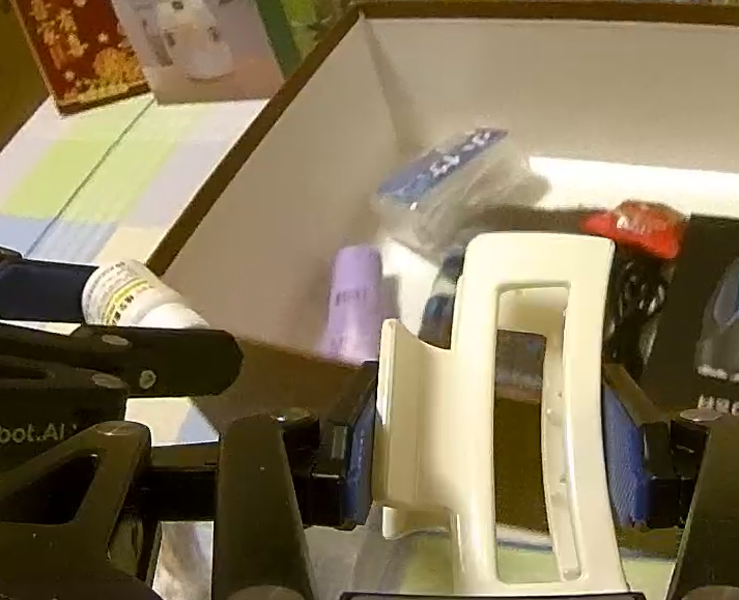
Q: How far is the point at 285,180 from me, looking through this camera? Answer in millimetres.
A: Looks like 409 millimetres.
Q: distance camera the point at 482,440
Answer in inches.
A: I'd estimate 5.1 inches.
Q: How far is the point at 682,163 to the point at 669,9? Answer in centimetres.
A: Straight line: 10.5 centimetres.
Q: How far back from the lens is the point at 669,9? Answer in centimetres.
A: The point at 669,9 sits about 35.9 centimetres away.
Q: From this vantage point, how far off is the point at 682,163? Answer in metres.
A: About 0.431 metres from the camera.
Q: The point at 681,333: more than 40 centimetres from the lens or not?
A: no
